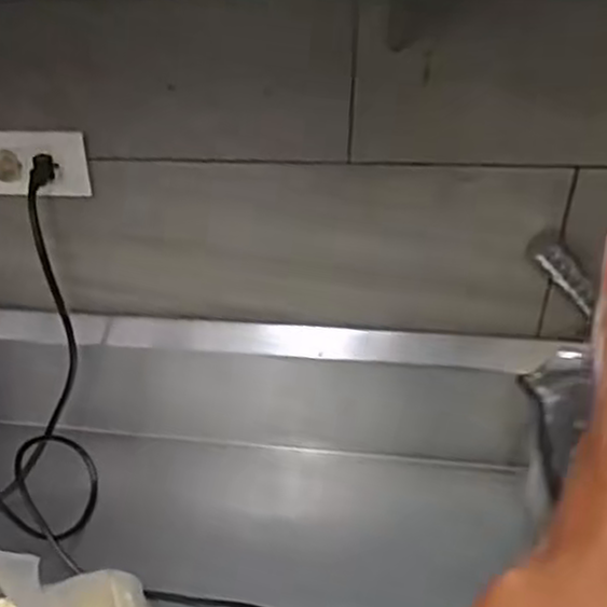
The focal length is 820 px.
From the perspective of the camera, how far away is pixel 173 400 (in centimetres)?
94.5

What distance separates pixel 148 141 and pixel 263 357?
289 mm

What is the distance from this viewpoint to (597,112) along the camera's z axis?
73.0cm

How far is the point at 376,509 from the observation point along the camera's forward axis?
100.4 cm

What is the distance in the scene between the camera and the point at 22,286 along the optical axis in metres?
0.942

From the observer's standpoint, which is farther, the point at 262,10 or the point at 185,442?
the point at 185,442

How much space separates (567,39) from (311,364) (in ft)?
1.435

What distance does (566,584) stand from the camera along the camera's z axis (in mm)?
245

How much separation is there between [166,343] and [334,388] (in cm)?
20.7

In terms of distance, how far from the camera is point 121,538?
2.902 feet

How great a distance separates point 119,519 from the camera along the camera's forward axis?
896 millimetres

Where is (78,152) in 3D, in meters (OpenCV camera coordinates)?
(-0.226, -0.150, 0.804)

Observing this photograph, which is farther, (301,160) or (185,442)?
(185,442)

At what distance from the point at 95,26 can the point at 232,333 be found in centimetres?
37.1

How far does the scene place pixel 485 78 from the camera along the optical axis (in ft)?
2.435

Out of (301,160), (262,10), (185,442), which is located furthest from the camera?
(185,442)

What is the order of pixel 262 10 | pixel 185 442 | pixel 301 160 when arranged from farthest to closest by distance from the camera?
pixel 185 442 > pixel 301 160 > pixel 262 10

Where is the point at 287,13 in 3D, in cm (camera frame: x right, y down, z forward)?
(-1.8, -24.8, 72.8)

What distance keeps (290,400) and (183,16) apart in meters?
0.453

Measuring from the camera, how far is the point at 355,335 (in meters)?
0.968

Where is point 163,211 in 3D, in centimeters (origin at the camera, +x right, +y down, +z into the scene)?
(-15.1, -9.6, 86.2)

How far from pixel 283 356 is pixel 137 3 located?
42.3 centimetres
